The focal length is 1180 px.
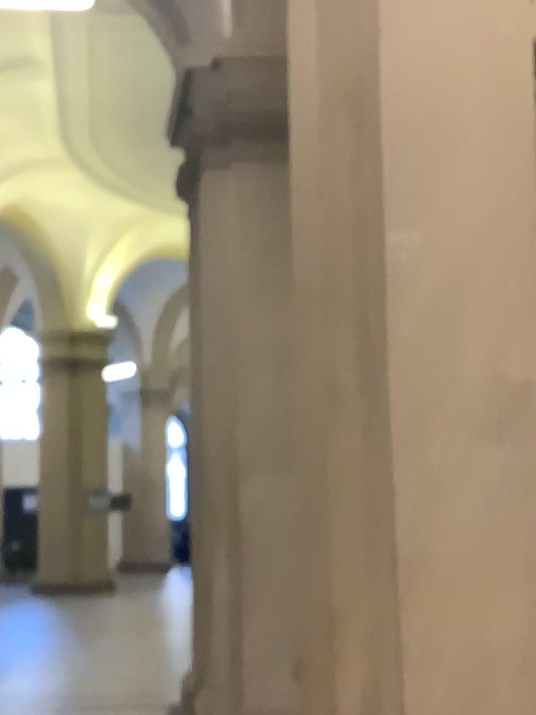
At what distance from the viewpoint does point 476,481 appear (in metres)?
3.93

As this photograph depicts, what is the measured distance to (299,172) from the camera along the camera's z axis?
14.8ft

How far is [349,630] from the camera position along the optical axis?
405 centimetres

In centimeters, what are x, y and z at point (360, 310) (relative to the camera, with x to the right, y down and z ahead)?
(32, -16, 406)

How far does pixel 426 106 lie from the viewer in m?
4.03

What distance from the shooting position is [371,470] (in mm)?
3950

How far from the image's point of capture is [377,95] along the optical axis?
4015 mm

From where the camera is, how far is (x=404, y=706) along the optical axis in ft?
12.5

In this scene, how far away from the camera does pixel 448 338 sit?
3.96 m

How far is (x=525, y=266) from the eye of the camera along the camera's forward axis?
13.4 feet
